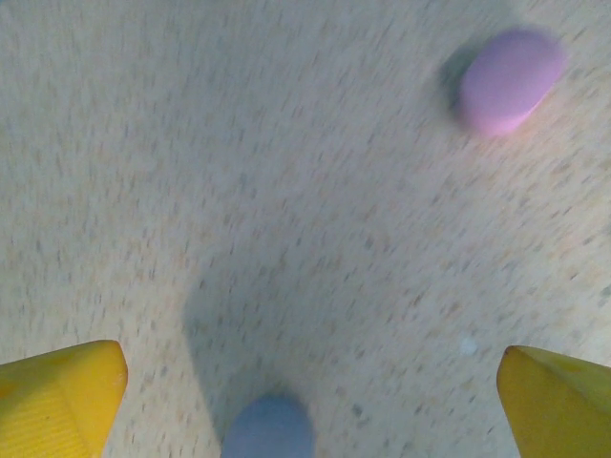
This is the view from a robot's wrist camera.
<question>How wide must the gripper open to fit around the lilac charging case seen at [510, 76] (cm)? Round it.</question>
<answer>Looks like 4 centimeters.</answer>
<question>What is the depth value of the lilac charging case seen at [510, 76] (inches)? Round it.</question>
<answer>About 7 inches.</answer>
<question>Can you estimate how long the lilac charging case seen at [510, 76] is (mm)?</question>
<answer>Roughly 60 millimeters at its longest.</answer>
